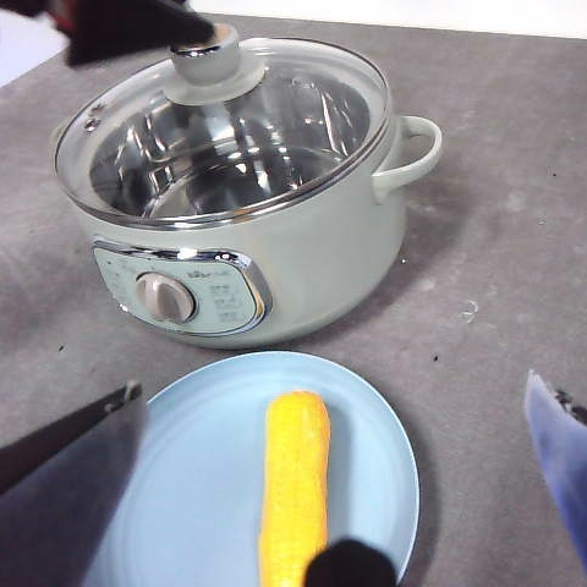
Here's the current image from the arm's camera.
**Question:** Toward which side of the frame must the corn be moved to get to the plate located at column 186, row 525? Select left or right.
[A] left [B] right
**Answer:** [A] left

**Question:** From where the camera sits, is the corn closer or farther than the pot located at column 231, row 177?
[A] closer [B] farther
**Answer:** [A] closer

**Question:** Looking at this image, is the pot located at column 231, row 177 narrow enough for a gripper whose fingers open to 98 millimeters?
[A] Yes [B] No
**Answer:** [B] No

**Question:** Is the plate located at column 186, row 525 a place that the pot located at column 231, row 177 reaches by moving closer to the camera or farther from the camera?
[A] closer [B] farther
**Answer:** [A] closer

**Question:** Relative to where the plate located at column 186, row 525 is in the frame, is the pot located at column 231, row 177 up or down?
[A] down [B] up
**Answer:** [B] up

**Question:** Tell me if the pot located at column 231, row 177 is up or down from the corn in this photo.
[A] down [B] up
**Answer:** [B] up

